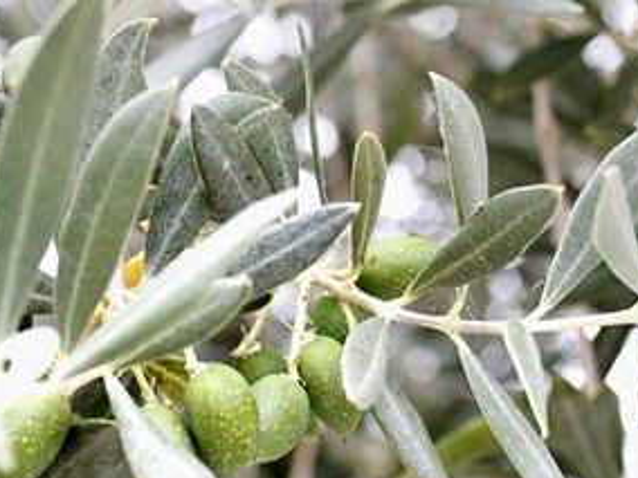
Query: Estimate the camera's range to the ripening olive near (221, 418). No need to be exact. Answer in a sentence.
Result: In camera coordinates, the ripening olive near (221, 418) has a depth of 44 centimeters.
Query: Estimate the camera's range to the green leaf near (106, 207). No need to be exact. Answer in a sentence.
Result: In camera coordinates, the green leaf near (106, 207) has a depth of 42 centimeters.
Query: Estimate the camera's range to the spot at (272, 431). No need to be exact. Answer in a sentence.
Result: In camera coordinates, the spot at (272, 431) has a depth of 46 centimeters.
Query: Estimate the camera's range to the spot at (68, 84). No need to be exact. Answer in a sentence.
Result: In camera coordinates, the spot at (68, 84) has a depth of 41 centimeters.
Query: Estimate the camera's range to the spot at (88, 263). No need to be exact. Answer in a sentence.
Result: In camera coordinates, the spot at (88, 263) has a depth of 43 centimeters.
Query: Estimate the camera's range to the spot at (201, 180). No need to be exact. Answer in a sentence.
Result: In camera coordinates, the spot at (201, 180) has a depth of 48 centimeters.
